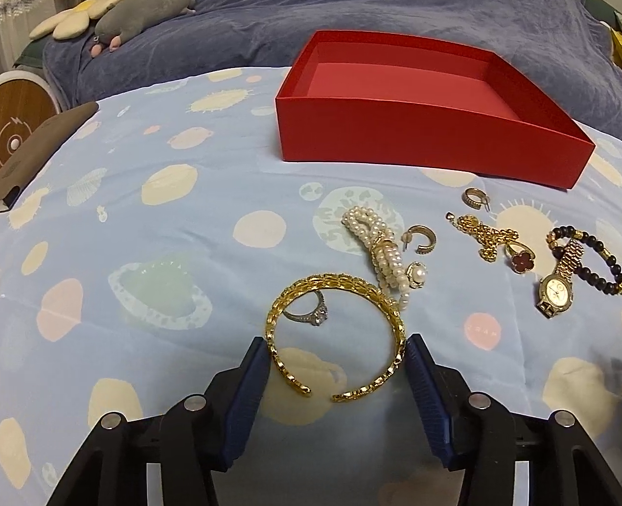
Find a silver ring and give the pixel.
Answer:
[311, 318]

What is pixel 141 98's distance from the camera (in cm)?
32.8

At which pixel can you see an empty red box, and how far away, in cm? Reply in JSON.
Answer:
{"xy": [425, 111], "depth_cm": 16.1}

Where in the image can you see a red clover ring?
(523,262)

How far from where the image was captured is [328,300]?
0.455 ft

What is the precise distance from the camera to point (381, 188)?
0.184 meters

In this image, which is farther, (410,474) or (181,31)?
(181,31)

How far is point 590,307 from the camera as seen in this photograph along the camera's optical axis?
0.123 m

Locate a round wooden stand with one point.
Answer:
(0, 135)

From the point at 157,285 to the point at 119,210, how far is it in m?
0.085

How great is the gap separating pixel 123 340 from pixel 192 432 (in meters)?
0.094

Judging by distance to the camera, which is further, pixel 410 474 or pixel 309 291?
pixel 309 291

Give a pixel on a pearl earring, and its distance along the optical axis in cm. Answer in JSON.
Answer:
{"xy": [417, 275], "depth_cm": 14.1}

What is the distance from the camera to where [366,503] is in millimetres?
83

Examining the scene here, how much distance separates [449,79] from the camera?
0.314m

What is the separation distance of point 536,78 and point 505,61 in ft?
1.826

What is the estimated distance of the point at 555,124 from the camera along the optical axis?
0.192 m

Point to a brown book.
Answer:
[34, 155]

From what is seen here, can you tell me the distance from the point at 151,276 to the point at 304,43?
28.92 inches

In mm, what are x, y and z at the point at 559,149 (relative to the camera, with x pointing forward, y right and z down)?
(155, 176, -79)

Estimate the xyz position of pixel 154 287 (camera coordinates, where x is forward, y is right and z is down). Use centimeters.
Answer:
(14.7, -8.4, 1.7)

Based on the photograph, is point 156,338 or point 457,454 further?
point 156,338

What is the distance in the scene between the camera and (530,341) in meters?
0.117
